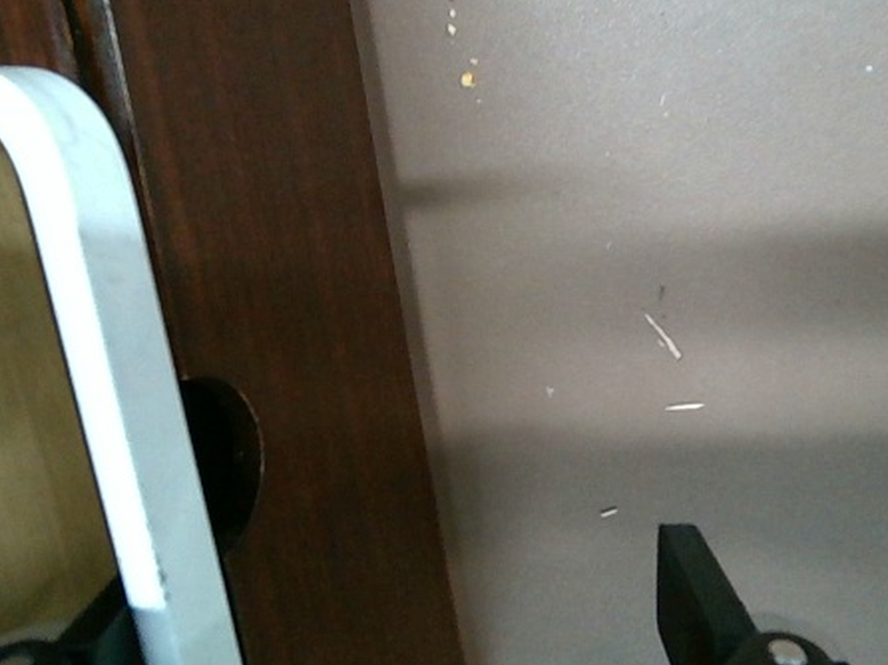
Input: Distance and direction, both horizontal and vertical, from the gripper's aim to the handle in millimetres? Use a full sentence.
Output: Centering the claw on the handle means moving it 50 mm to the left and 83 mm up.
